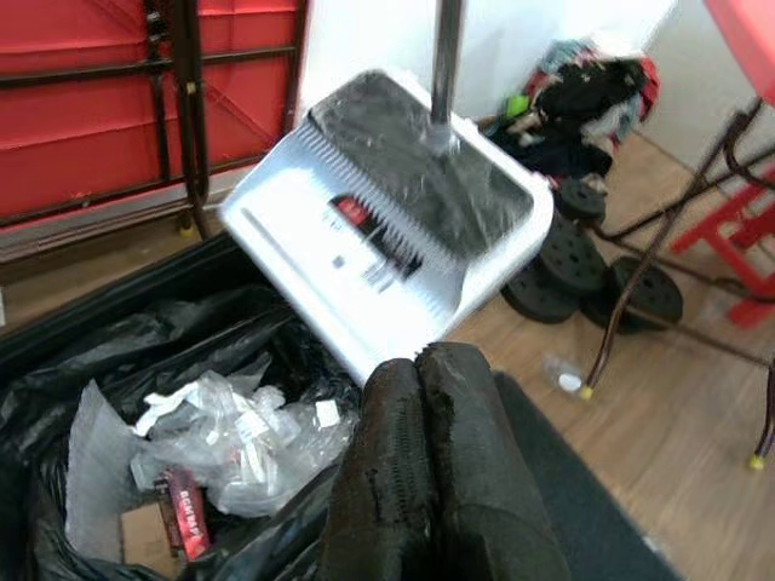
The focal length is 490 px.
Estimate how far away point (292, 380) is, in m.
0.706
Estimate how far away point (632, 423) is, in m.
1.066
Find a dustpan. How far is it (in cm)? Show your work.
Location: (383, 217)
Endpoints: (328, 96), (494, 292)
Size in pixels = sqrt((494 - 328)^2 + (292 - 96)^2) = 257 px
True size: about 28.7 cm
Distance from the camera = focal length * true size / size in pixels = 490 * 28.7 / 257 = 54.7 cm
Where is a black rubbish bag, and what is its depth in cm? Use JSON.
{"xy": [162, 345], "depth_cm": 59.9}
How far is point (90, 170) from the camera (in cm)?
74.6
